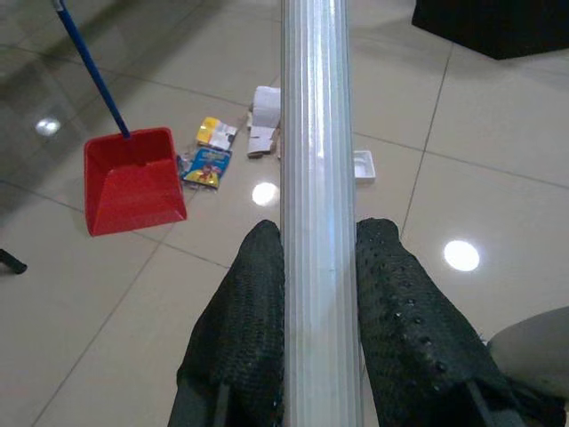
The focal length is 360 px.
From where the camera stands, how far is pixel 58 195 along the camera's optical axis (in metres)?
1.03

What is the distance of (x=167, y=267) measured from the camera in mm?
898

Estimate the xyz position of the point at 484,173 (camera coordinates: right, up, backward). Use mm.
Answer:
(580, 109, -1053)

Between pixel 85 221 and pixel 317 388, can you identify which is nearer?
pixel 317 388

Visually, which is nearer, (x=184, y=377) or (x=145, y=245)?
(x=184, y=377)

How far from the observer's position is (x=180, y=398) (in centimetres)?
6.2

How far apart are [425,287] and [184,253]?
90.5 cm

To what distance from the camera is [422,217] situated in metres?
0.98

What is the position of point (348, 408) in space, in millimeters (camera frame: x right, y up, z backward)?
(13, -42, -76)

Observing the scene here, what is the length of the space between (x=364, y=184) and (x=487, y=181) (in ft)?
1.17

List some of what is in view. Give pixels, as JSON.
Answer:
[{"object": "red dustpan", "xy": [133, 181]}]

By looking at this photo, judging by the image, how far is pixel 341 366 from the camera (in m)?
0.08

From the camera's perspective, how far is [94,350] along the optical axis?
2.603 feet

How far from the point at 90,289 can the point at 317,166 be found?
93.5 cm

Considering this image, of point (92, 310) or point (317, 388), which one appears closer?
point (317, 388)

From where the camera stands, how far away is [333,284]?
0.08 m

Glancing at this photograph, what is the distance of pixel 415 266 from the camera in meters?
0.07

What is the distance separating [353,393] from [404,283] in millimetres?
29
